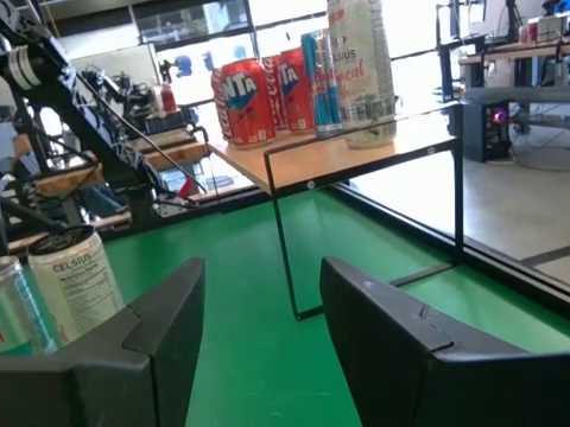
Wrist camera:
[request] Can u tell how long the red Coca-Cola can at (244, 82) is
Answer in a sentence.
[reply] Along its longest axis, the red Coca-Cola can at (244, 82) measures 4.6 inches.
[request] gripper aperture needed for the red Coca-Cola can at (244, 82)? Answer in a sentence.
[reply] Width-wise, the red Coca-Cola can at (244, 82) comes in at 2.3 inches.
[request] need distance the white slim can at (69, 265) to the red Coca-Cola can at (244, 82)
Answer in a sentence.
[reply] The real-world distance between the white slim can at (69, 265) and the red Coca-Cola can at (244, 82) is approximately 13.5 inches.
